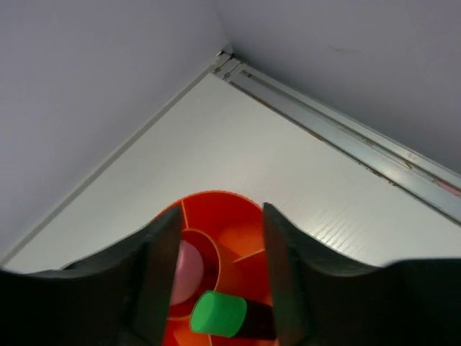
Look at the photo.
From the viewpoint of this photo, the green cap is 16.9 centimetres away.
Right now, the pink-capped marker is 4.8 centimetres from the gripper tips.
